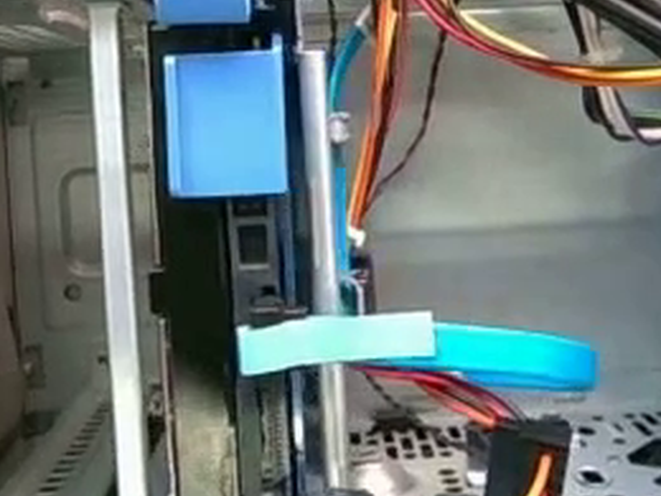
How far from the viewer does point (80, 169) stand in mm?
337

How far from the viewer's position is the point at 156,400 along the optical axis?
0.643 ft

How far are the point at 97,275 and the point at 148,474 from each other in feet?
0.51

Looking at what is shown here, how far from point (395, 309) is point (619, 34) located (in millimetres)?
124

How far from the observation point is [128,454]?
194mm

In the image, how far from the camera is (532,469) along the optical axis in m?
0.20

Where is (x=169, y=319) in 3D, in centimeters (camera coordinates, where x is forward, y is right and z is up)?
(19.1, -3.0, -1.3)

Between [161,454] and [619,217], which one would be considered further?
[619,217]

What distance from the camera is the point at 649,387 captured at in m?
0.35

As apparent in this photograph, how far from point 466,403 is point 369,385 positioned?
11.1 centimetres

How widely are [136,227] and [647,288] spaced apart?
0.22m

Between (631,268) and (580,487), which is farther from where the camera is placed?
(631,268)

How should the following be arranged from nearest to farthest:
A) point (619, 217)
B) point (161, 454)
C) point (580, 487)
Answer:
point (161, 454), point (580, 487), point (619, 217)

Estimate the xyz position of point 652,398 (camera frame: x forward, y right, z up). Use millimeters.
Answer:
(350, 110, -51)

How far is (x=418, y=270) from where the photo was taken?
0.35 metres

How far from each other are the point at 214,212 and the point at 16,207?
0.17 meters

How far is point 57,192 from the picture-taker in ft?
1.11

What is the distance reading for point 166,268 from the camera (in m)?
0.19

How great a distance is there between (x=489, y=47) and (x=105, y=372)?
0.17 metres

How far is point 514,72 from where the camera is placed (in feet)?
1.12

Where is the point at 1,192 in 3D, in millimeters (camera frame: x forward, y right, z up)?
(326, -106, 18)

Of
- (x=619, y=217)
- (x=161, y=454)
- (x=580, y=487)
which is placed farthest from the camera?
(x=619, y=217)
